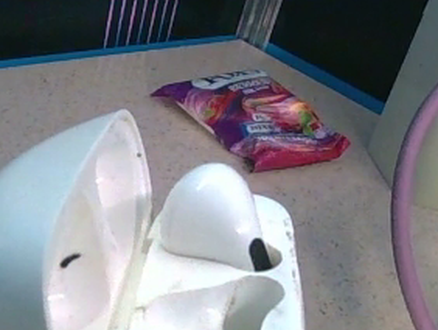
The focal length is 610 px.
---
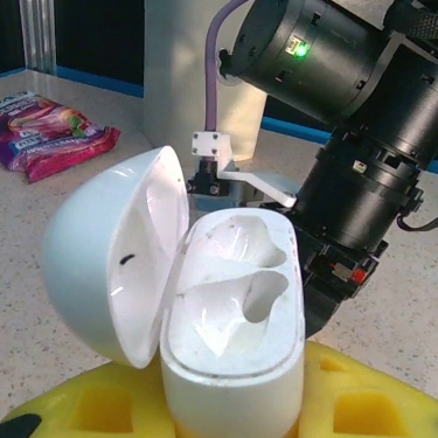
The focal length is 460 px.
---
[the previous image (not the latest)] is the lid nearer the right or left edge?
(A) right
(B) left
(B)
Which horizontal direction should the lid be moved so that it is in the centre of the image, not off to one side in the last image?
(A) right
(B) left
(A)
